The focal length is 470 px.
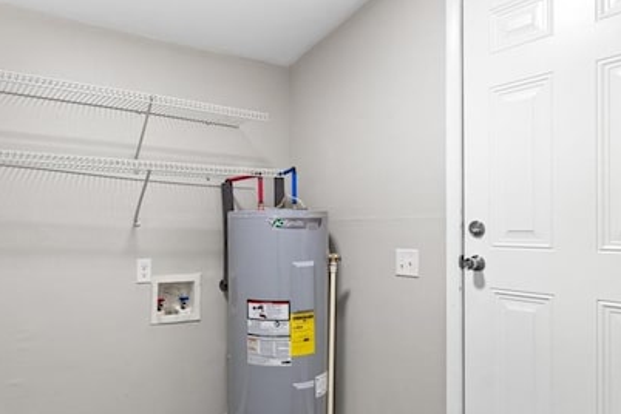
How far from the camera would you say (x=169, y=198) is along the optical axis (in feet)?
7.56

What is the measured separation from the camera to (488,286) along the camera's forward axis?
1948mm

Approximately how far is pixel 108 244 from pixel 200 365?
0.80 meters

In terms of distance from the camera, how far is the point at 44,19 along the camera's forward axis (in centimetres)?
193

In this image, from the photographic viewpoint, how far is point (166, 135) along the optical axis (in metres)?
2.30

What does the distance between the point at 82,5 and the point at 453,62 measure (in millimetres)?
1592

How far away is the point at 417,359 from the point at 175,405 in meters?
1.19

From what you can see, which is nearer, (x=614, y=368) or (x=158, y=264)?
(x=614, y=368)

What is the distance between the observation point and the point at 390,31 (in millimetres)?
2262

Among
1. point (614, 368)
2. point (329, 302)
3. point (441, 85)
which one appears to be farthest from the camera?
point (329, 302)

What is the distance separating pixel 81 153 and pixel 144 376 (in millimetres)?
1104

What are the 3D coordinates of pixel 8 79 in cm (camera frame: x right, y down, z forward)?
(-109, -46, 157)

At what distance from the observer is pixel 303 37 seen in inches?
101

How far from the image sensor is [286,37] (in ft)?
8.29

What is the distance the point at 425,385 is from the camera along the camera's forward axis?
6.97 ft

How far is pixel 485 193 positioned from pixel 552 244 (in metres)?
0.29

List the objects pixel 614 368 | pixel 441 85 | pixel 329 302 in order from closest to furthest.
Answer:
pixel 614 368 → pixel 441 85 → pixel 329 302

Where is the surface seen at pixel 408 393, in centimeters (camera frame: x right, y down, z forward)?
(42, 82, 218)

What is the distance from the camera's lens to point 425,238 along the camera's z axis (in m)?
2.13

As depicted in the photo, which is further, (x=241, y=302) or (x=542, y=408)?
(x=241, y=302)

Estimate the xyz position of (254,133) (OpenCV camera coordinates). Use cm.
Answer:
(-33, -42, 266)

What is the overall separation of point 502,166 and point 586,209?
314 millimetres

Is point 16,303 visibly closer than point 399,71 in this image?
Yes
